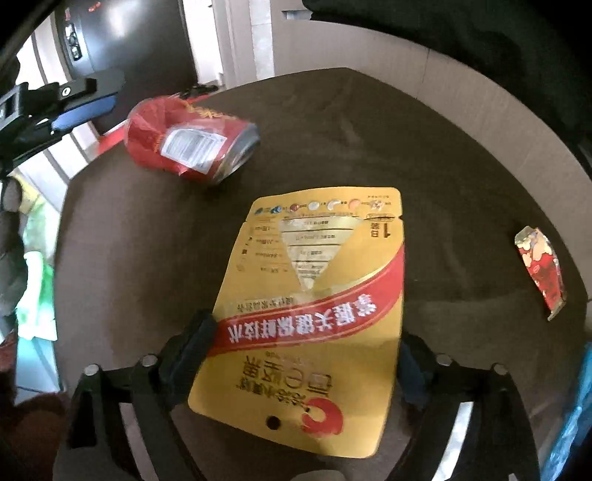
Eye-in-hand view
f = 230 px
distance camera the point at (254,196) About 16.2 cm.
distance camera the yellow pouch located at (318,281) About 10.7 cm.
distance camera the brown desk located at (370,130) About 20.7 cm.
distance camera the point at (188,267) About 13.5 cm.
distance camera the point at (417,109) About 24.8 cm.
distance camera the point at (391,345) About 8.3 cm.
